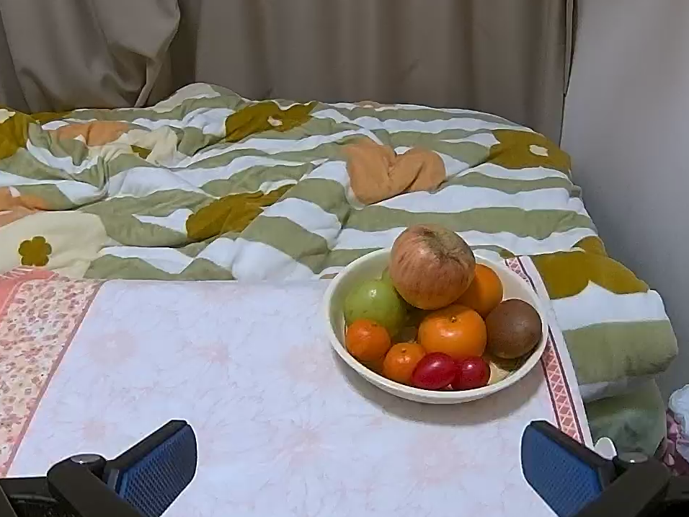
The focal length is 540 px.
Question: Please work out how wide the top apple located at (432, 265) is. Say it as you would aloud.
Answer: Seventy millimetres

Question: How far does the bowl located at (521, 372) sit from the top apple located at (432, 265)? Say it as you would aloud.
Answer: One hundred eleven millimetres

